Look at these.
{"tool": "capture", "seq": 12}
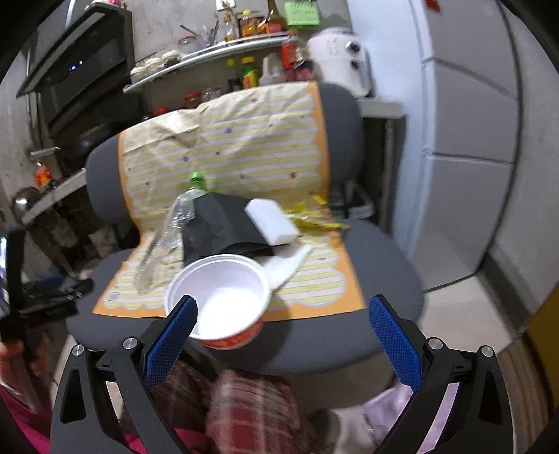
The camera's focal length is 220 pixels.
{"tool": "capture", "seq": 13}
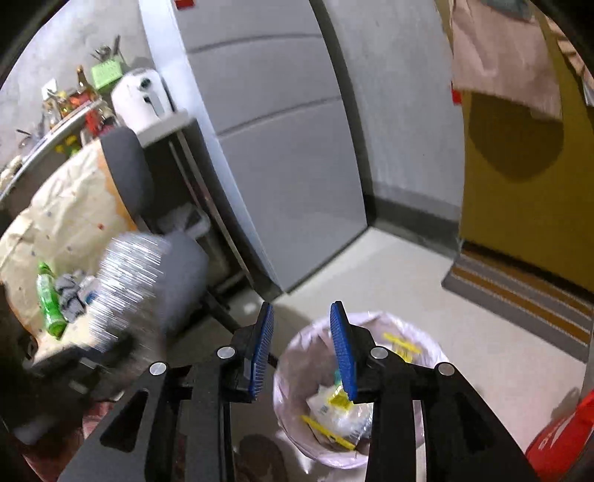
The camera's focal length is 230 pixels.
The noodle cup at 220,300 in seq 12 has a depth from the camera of 324 mm.
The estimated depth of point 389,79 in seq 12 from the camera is 518 mm.
